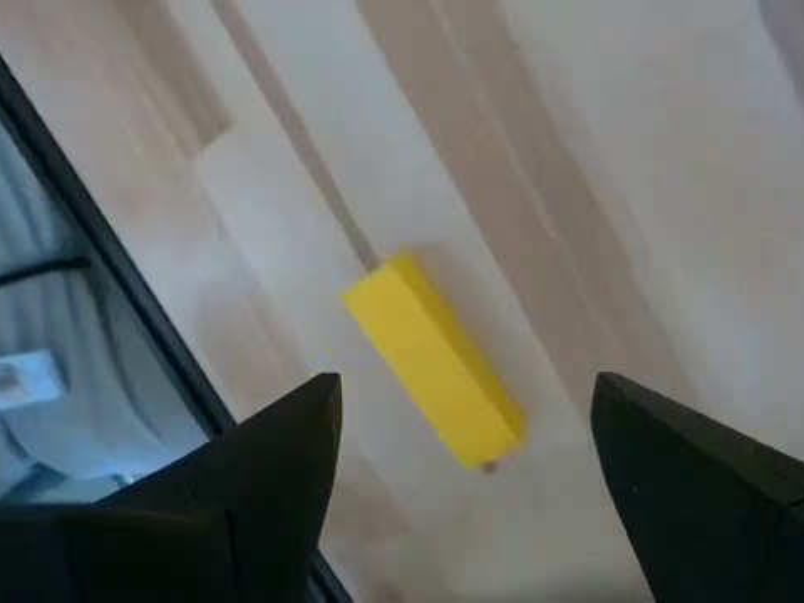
[request] To place the black frame rail at x=114, y=255 at the small yellow bar at x=432, y=384, which direction across the image would it travel, left or right?
[reply] right
[request] Given a maximum jaw aperture of 1.6 centimetres, is the small yellow bar at x=432, y=384 too wide to be grasped between the jaws? Write 1 for yes and 0 for no.
[reply] 1
[request] In the image, to move the black frame rail at x=114, y=255 to the small yellow bar at x=432, y=384, is the direction down or up?
[reply] down
